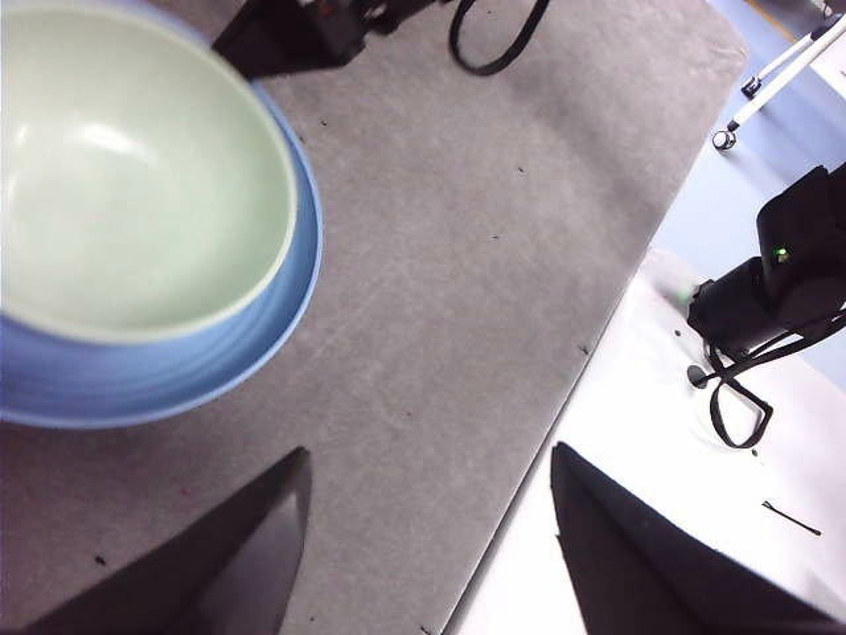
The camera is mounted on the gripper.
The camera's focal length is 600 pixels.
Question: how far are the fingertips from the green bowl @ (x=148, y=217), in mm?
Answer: ~228 millimeters

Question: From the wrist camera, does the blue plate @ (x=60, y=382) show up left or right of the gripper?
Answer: left

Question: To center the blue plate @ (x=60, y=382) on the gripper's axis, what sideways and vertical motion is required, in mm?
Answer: left by 153 millimeters and down by 40 millimeters

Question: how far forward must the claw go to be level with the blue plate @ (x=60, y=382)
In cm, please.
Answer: ~11.7 centimeters

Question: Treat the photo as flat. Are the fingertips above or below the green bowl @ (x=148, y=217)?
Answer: below

